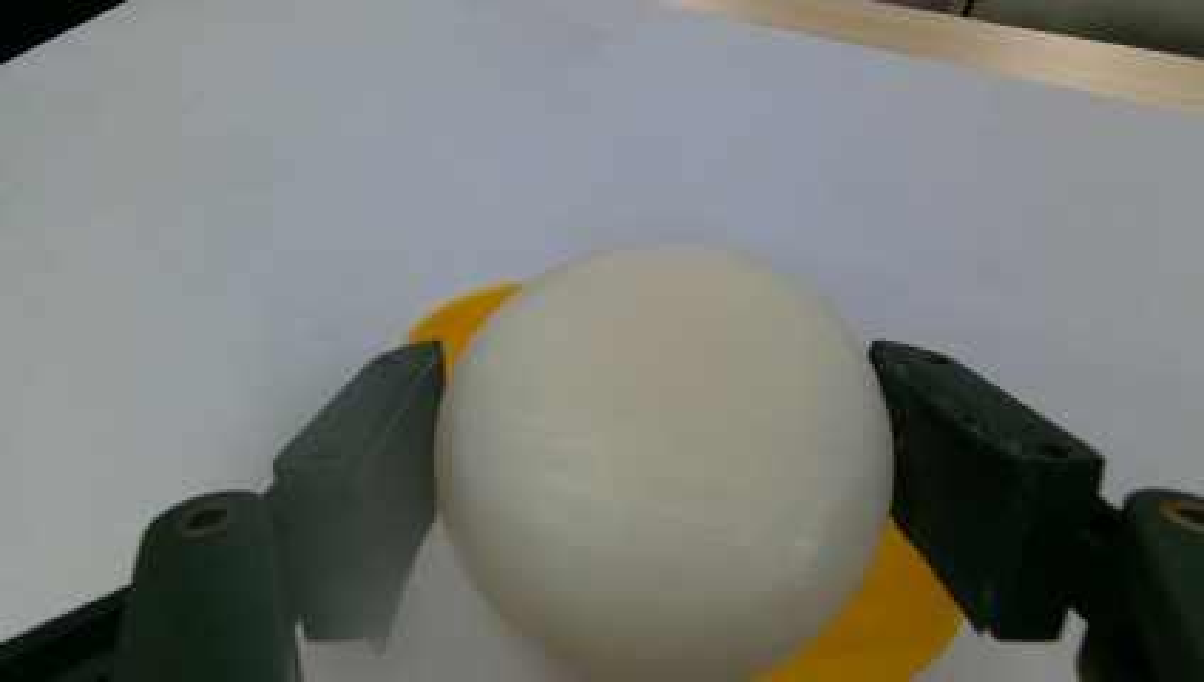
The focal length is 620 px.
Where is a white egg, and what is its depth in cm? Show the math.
Pixel: (663, 441)
Endpoints: (438, 463), (890, 463)
Size in the image = 890 - 438 = 452 px
Physical size ≈ 5.6 cm
Depth = focal length · physical size / size in the image = 620 · 5.6 / 452 = 7.7 cm
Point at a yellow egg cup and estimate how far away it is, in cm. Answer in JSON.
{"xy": [887, 635], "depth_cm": 10.2}
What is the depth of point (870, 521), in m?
0.072
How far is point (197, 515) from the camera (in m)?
0.063
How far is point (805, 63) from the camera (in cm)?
29.7
